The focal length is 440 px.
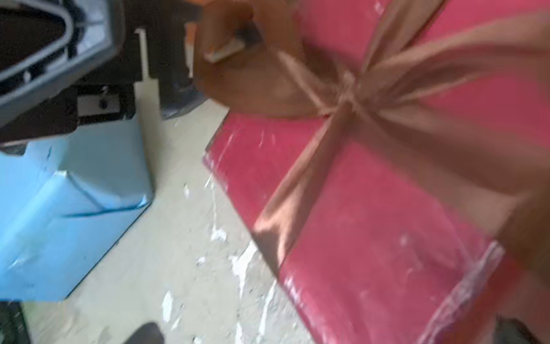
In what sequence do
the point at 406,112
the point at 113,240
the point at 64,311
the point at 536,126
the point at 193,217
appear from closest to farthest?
the point at 536,126 < the point at 406,112 < the point at 193,217 < the point at 113,240 < the point at 64,311

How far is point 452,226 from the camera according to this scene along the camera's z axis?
0.116 m

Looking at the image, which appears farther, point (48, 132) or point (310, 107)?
point (48, 132)

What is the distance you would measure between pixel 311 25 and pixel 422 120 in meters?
0.073

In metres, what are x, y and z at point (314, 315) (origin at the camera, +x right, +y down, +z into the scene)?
(0.013, 0.039, 0.142)

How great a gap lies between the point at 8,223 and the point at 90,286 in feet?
0.283

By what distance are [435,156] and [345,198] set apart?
3.3 centimetres

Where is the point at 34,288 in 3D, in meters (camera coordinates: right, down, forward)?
(-0.189, 0.081, 0.395)

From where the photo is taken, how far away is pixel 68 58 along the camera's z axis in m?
0.133

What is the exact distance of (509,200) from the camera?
0.105m

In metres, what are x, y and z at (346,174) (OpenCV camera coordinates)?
(0.024, 0.000, 0.144)

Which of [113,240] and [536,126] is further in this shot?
[113,240]

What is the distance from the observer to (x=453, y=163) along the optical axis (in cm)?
11.7

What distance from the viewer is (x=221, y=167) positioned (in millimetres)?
191

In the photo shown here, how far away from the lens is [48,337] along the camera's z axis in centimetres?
43.0

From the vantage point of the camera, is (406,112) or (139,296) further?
(139,296)

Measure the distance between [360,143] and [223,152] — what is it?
2.78 inches

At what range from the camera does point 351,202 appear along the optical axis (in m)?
0.141

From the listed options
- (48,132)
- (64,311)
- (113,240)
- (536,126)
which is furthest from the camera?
(64,311)

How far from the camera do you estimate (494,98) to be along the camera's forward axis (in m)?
0.113

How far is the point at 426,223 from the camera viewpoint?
121 millimetres

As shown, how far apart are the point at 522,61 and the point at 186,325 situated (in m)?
0.258

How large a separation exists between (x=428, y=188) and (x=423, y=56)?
0.123 ft
